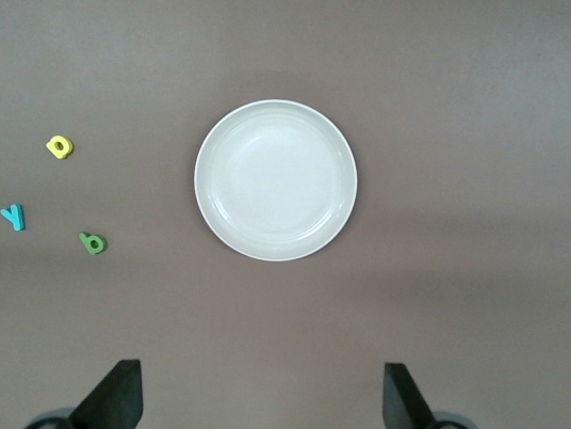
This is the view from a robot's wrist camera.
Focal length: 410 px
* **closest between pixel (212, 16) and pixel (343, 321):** Pixel (212, 16).
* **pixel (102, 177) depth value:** 533 mm.
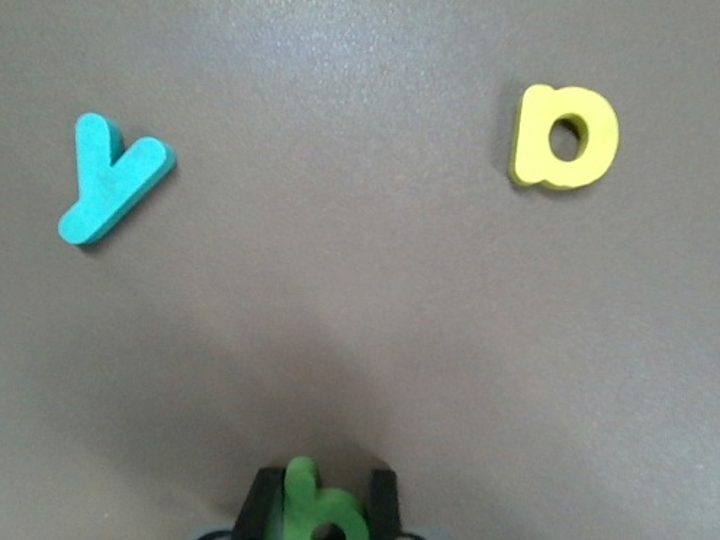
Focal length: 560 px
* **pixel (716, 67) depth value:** 148 mm.
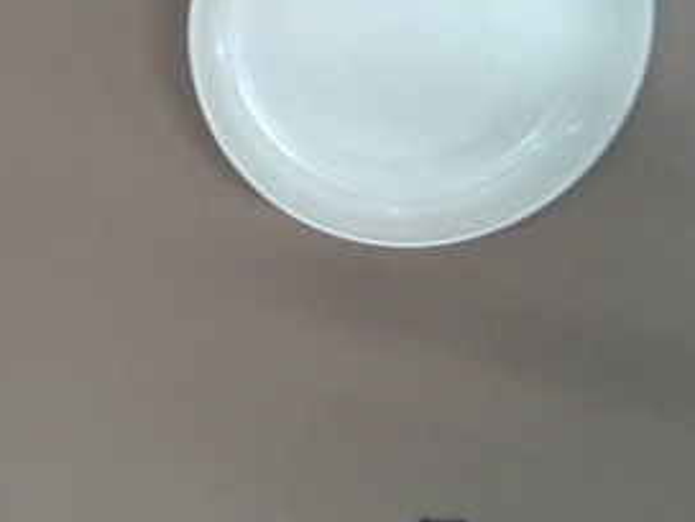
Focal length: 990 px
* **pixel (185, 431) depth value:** 542 mm.
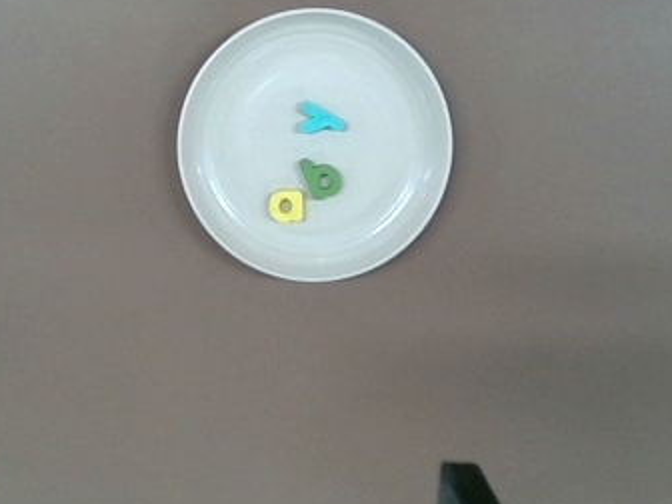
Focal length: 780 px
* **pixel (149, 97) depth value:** 564 mm.
